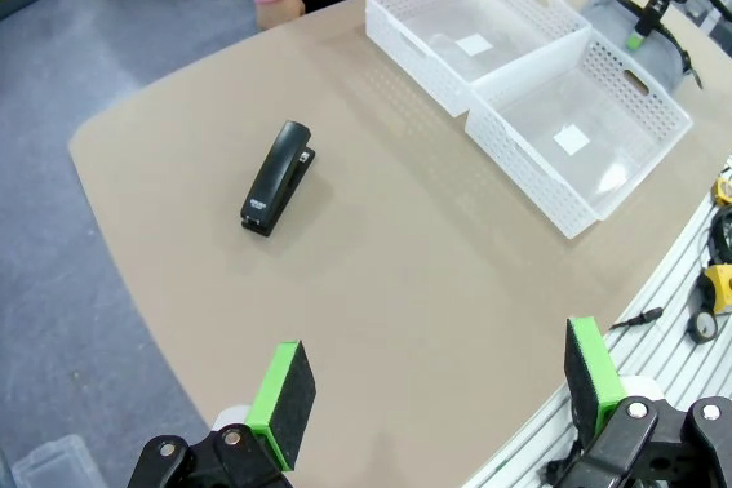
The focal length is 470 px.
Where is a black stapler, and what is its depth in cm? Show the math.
Pixel: (288, 159)
Endpoints: (251, 229), (306, 128)
Span in the image = √((306 - 251)² + (229 - 128)²) = 115 px
True span ≈ 11.9 cm
Depth = focal length × true span / span in the image = 470 × 11.9 / 115 = 48.6 cm
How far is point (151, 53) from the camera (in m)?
1.792
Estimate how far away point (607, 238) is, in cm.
54.4
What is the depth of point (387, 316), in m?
0.458
